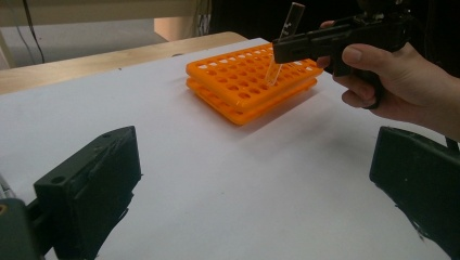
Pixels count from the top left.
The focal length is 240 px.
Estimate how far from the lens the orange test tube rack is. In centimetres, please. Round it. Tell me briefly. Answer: Somewhere near 34 cm.
